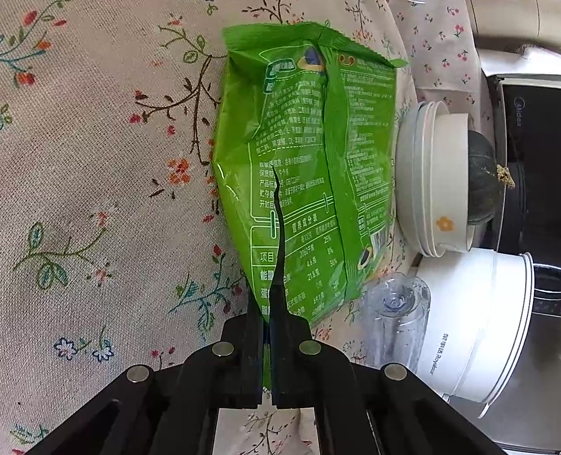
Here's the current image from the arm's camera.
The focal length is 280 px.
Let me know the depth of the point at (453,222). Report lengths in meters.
Somewhere near 0.218 meters.

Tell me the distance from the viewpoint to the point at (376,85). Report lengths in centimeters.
It's roughly 18.0 centimeters from the lens.

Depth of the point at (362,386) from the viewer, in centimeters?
Looks like 7.0 centimeters.

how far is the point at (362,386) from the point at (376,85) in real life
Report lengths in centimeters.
~19.7 centimeters

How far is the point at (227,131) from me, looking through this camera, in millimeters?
The camera is 108 millimeters from the point at (227,131).

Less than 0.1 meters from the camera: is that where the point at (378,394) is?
yes

